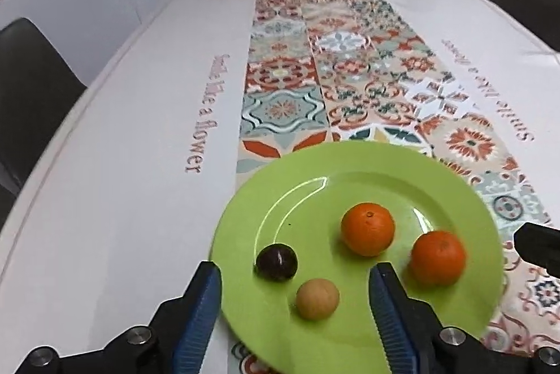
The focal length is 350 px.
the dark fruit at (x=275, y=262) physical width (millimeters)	29
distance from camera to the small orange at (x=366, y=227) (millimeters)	236
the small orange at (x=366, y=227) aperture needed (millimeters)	39
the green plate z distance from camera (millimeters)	291
